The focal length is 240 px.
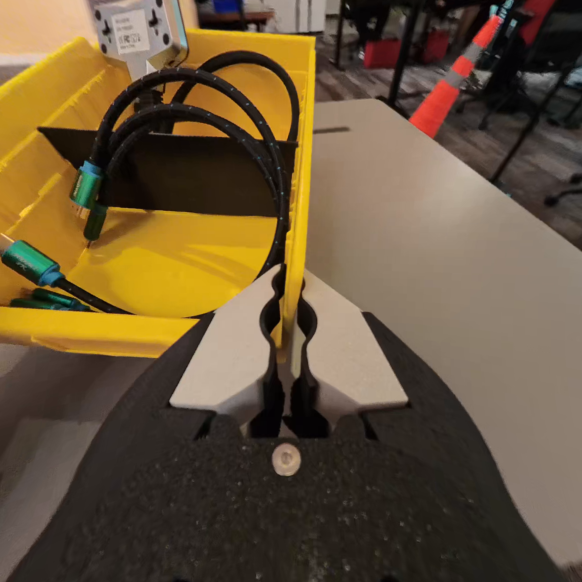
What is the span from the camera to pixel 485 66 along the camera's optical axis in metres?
3.22

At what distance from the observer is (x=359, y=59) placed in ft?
12.36

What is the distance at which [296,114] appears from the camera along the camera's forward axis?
222 millimetres

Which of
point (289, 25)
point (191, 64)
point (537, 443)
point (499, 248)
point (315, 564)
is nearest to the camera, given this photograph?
point (315, 564)

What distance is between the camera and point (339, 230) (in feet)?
0.99

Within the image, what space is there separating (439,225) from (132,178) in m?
0.34

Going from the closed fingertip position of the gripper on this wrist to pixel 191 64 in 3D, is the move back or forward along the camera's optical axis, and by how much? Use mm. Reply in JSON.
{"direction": "forward", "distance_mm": 98}

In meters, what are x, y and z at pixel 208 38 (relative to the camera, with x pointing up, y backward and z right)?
(0.242, -0.234, -0.079)

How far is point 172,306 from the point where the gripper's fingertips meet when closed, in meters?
0.11

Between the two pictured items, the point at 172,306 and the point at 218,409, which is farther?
the point at 172,306

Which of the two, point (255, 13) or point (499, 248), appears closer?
point (499, 248)

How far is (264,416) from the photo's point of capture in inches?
6.78

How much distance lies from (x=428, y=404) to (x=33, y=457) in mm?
242

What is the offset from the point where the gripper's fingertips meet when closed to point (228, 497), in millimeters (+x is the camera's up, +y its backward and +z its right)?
(-53, 108, -11)

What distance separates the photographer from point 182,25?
0.20m

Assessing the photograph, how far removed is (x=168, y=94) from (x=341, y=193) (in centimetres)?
23.6

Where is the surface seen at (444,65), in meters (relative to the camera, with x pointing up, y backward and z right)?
(3.210, -3.477, 2.182)

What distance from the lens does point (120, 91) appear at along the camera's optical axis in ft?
0.83

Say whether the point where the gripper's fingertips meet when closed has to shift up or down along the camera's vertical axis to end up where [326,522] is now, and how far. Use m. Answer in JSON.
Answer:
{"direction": "down", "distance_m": 0.055}

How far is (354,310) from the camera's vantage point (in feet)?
0.31

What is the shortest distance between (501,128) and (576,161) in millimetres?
639

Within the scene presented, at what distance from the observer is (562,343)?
207 millimetres

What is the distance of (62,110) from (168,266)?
15.0 cm

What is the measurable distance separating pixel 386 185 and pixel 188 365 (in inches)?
14.95

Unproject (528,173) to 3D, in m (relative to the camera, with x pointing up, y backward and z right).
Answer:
(0.798, -1.664, 1.620)

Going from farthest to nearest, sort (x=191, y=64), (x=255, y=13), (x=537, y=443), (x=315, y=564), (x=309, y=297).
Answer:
(x=255, y=13) → (x=191, y=64) → (x=537, y=443) → (x=309, y=297) → (x=315, y=564)

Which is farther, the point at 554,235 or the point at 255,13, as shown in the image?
the point at 255,13
